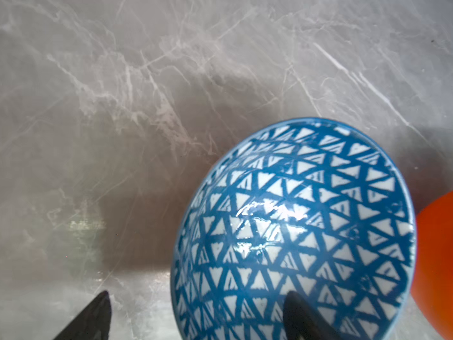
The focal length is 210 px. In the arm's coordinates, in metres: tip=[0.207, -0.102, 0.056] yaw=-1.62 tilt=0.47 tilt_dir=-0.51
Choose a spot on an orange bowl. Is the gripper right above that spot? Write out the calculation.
Orange bowl: at (449, 237)
Spot straight below the gripper: (194, 287)
Gap right in the image: about 0.142 m
Gap up in the image: about 0.019 m
Image right, in the arm's axes = (cos(yaw), sin(yaw)) = (cos(-1.62), sin(-1.62)) = (-0.049, -0.999)
Image up, in the arm's axes = (-sin(yaw), cos(yaw)) = (0.999, -0.049)
Move = gap right * image right + gap up * image up = 0.142 * (-0.049, -0.999) + 0.019 * (0.999, -0.049) = (0.012, -0.143) m
New position = tip + move = (0.207, -0.102) + (0.012, -0.143) = (0.219, -0.245) m
Distance to move = sqrt(0.012^2 + (-0.143)^2) = 0.144 m
Lined up (within 0.02 m)? 0.144 >= 0.02, so no
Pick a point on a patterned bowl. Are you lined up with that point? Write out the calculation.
Patterned bowl: at (298, 219)
Spot straight below the gripper: (194, 287)
Gap right in the image: about 0.069 m
Gap up in the image: about 0.026 m
Image right, in the arm's axes = (cos(yaw), sin(yaw)) = (cos(-1.62), sin(-1.62)) = (-0.049, -0.999)
Image up, in the arm's axes = (-sin(yaw), cos(yaw)) = (0.999, -0.049)
Move = gap right * image right + gap up * image up = 0.069 * (-0.049, -0.999) + 0.026 * (0.999, -0.049) = (0.023, -0.070) m
New position = tip + move = (0.207, -0.102) + (0.023, -0.070) = (0.230, -0.172) m
Distance to move = sqrt(0.023^2 + (-0.070)^2) = 0.074 m
Lined up (within 0.02 m)? 0.074 >= 0.02, so no
